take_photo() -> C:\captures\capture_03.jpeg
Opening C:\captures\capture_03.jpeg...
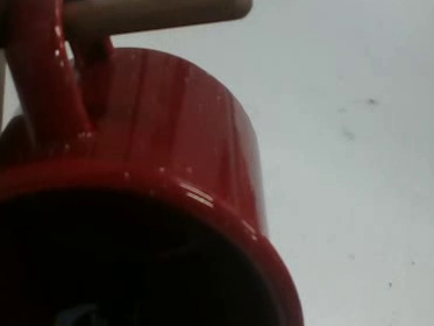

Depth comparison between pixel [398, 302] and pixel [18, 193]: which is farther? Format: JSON {"value": "pixel [398, 302]"}
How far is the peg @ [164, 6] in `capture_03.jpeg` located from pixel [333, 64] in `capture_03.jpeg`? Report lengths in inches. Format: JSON {"value_in": 16.6}
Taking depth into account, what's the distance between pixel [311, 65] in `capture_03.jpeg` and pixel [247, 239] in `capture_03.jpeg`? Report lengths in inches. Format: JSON {"value_in": 16.3}
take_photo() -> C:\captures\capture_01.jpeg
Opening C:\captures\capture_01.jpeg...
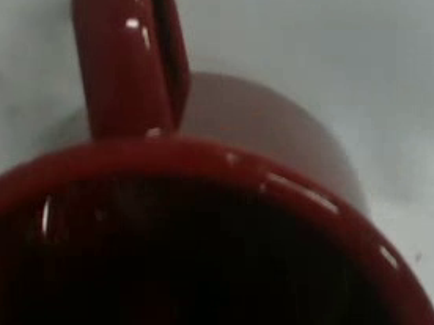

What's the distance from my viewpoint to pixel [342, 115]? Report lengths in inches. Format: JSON {"value_in": 8.9}
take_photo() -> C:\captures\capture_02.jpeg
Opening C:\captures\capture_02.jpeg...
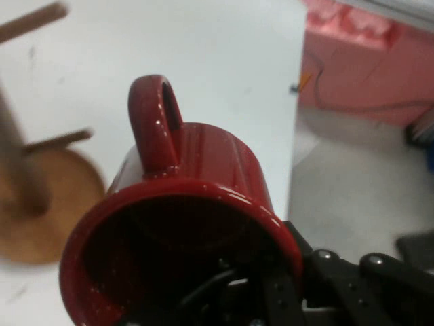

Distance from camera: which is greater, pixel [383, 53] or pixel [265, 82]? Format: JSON {"value": "pixel [383, 53]"}
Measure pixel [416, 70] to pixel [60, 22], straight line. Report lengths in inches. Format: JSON {"value_in": 39.6}
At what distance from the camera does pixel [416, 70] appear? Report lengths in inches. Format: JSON {"value_in": 47.1}
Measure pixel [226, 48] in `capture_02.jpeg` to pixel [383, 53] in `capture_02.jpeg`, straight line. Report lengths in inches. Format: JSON {"value_in": 27.0}
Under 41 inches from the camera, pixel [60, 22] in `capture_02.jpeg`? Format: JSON {"value": true}
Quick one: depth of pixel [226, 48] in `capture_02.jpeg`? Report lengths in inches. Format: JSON {"value_in": 25.3}
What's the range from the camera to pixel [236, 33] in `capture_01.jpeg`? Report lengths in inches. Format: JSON {"value_in": 8.7}
